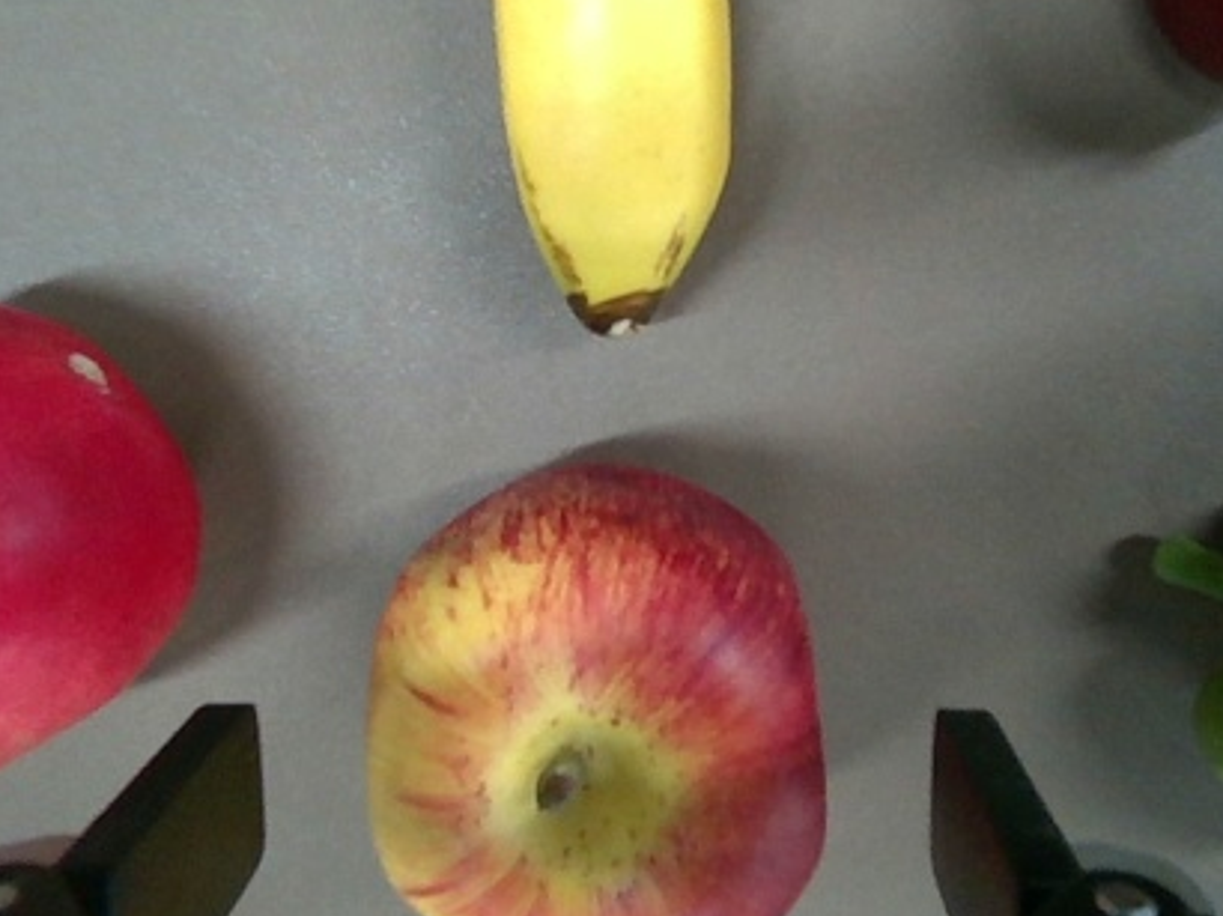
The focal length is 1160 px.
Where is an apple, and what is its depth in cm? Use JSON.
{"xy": [595, 759], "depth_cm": 15.6}
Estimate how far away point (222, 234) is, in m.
0.209
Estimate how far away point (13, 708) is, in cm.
16.0
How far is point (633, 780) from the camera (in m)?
0.155
